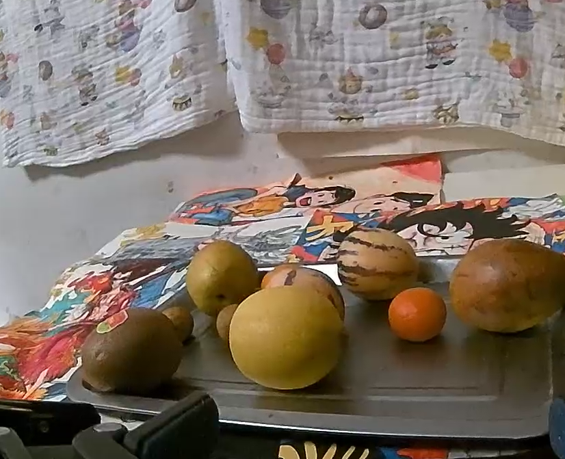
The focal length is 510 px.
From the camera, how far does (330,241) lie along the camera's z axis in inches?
19.54

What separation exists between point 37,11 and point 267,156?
1.652 feet

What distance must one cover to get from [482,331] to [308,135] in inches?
17.99

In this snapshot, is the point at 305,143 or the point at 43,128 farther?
the point at 43,128

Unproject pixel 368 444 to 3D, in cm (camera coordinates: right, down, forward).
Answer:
(3.5, 9.3, 20.6)

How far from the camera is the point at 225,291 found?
14.07 inches

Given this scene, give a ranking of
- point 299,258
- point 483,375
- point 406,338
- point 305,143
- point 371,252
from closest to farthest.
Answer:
point 483,375
point 406,338
point 371,252
point 299,258
point 305,143

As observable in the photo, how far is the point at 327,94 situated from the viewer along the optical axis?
2.115 ft

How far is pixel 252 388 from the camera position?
28.0cm

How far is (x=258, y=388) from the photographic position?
0.28m

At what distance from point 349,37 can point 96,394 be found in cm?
51.8

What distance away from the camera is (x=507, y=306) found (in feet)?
0.81

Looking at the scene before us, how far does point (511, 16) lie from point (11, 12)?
828 mm

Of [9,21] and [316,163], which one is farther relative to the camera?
[9,21]

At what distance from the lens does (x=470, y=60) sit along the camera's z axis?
577 millimetres

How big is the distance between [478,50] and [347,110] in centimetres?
18.3

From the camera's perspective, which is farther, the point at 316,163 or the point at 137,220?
the point at 137,220

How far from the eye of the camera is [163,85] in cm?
72.5

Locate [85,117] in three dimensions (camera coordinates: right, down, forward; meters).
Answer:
(-0.338, -0.189, 0.806)

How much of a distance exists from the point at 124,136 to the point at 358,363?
25.01 inches

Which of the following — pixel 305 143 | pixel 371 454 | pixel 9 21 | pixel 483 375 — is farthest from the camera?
pixel 9 21

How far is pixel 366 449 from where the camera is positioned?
8.04 inches

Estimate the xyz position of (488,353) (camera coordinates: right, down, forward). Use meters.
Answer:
(0.110, 0.066, 0.253)
